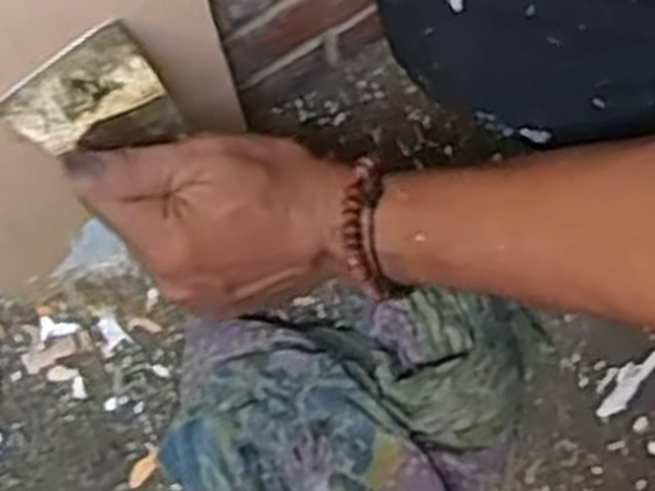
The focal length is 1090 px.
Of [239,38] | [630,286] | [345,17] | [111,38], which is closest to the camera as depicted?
[630,286]

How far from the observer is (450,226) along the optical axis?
1.473 feet

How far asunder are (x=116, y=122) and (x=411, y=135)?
0.242 metres

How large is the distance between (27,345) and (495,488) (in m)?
0.284

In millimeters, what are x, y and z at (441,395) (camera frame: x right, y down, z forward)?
(60, 79, 567)

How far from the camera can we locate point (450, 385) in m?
0.567

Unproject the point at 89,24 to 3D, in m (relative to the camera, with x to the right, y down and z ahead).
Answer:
(-0.092, -0.086, 0.424)

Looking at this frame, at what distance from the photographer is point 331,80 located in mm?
669

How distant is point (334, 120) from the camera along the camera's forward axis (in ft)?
2.185

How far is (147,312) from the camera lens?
25.37 inches

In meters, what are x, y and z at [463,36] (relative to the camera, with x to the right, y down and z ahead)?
(0.059, -0.090, 0.468)

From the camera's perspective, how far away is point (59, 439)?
627 millimetres

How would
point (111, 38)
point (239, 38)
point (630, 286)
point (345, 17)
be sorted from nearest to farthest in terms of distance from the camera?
point (630, 286)
point (111, 38)
point (239, 38)
point (345, 17)

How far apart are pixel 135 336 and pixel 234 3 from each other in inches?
8.66

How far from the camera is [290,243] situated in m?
0.486

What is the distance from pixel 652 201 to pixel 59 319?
0.377m

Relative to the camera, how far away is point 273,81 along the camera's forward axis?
629mm

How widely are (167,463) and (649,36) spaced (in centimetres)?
35.0

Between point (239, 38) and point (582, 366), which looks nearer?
point (239, 38)

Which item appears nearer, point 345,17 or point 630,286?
point 630,286

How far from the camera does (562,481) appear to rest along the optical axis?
2.011ft

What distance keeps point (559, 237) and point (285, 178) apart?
13.0cm
